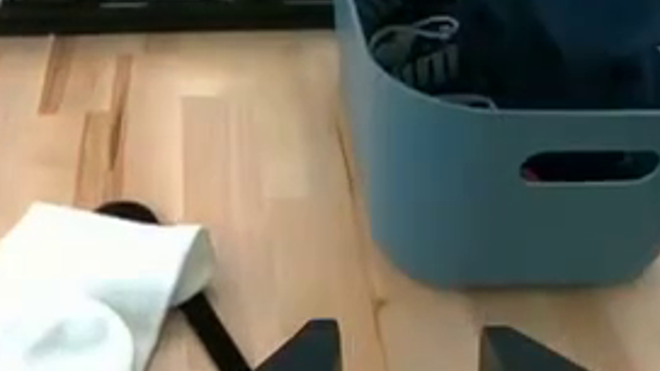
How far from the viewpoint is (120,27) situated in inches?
25.67

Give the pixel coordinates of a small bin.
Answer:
[552, 161]

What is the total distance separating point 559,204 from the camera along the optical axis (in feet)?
1.234

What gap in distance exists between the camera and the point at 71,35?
64.5cm

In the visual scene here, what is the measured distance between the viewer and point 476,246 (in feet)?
1.298

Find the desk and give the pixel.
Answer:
[115,139]
